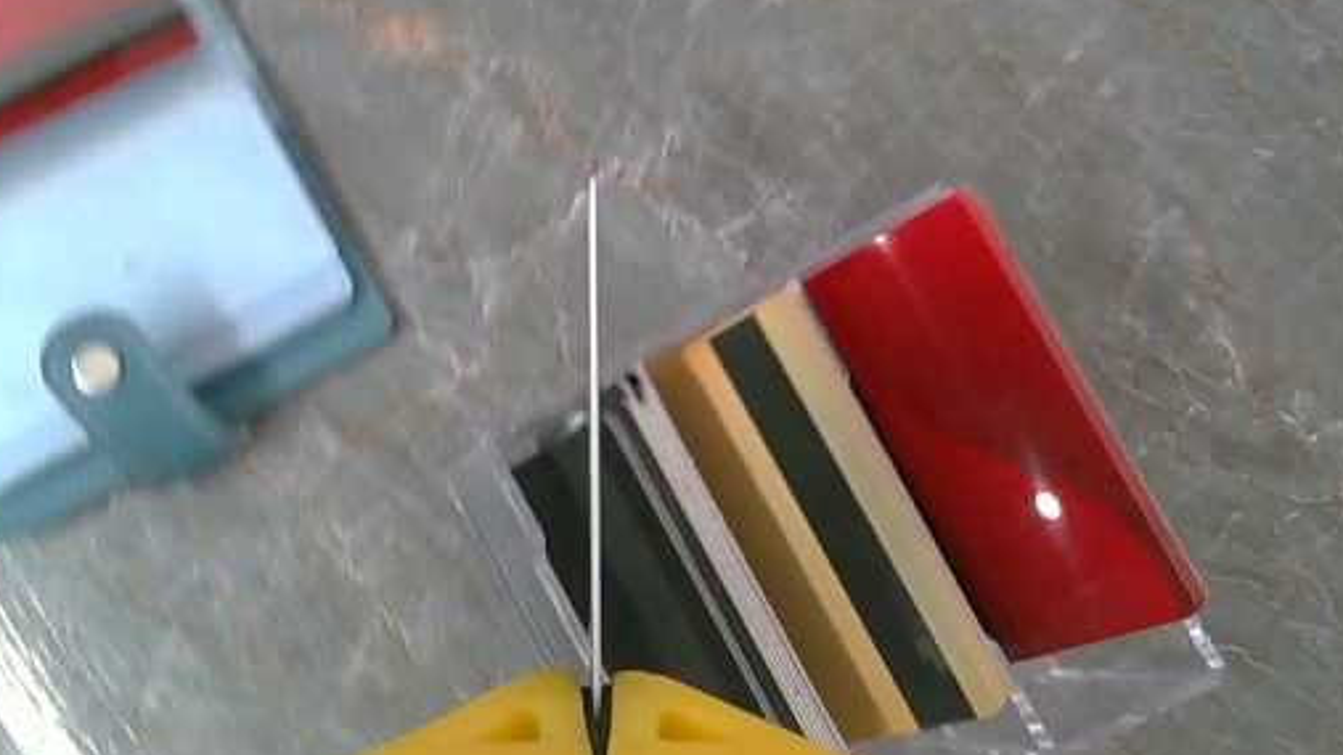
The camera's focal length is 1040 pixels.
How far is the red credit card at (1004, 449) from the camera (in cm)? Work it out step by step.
True size ≈ 8.4 cm
Edges: (882, 237), (1112, 637)
Size in the image = √((1112 − 882)² + (637 − 237)²) = 461 px
Depth = focal length × true size / size in the image = 1040 × 8.4 / 461 = 19.0 cm
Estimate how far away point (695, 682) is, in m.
0.198
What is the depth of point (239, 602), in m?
0.240
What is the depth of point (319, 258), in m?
0.241
